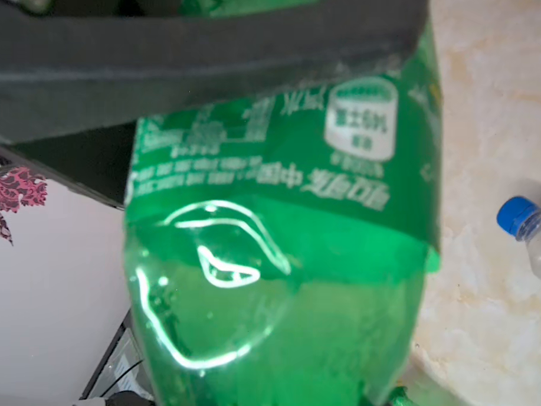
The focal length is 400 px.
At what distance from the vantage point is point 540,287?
0.330m

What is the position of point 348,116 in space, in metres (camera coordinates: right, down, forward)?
(0.012, -0.012, 0.060)

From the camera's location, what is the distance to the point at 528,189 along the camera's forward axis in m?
0.363

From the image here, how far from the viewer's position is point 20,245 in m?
0.635

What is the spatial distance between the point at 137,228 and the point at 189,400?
0.027 metres

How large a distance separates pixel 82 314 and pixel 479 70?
724mm

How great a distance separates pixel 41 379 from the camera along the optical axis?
2.403ft

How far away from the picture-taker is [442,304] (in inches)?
14.97

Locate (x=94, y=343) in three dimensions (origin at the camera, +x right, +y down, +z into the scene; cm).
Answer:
(-33.3, 24.7, 76.3)

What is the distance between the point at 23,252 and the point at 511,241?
26.63 inches

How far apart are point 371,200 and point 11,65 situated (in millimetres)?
54

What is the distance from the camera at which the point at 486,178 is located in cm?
39.2

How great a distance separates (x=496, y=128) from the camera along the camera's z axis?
40.3 cm

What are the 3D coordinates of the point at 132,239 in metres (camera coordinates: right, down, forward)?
(-0.022, 0.005, 0.064)

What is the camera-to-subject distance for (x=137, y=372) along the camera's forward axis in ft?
2.181

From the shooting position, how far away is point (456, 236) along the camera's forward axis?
393mm

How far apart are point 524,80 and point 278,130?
1.453ft
